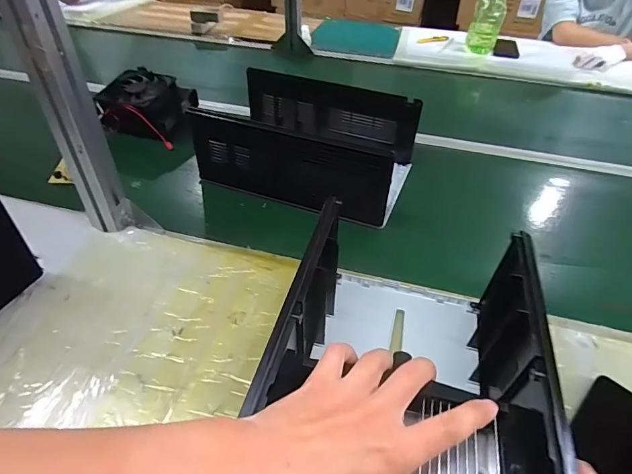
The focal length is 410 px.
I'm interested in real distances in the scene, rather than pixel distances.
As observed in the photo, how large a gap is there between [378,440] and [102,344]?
0.36 metres

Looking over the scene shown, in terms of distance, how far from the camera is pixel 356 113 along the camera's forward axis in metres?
0.74

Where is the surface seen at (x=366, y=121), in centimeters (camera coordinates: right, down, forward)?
(9.2, -21.1, 74.3)

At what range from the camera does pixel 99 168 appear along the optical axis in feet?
1.73

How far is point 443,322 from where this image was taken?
0.51 meters

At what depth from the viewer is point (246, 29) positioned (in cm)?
140.8

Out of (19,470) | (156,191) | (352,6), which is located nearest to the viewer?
(19,470)

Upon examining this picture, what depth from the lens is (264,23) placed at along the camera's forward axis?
1.44m

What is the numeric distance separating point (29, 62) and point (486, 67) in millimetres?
1074

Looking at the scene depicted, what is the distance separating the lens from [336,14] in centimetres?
239.3

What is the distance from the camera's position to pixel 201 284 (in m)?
0.53

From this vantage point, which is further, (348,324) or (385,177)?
(385,177)

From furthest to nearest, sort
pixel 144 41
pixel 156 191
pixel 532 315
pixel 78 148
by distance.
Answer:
pixel 144 41 → pixel 156 191 → pixel 78 148 → pixel 532 315

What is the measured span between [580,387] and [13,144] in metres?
1.75

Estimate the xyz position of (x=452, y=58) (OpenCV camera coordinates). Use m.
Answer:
(0.397, -0.519, 1.189)

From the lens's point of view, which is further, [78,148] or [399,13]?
[399,13]

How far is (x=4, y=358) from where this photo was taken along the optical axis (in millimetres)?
442

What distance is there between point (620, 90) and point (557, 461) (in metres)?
1.11

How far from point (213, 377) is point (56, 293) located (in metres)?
0.23

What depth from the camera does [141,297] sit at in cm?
50.8

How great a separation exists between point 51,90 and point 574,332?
655mm

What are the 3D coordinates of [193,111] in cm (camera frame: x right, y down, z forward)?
(-18.9, -19.4, 63.3)

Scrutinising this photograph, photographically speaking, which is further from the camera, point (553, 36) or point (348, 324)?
point (553, 36)
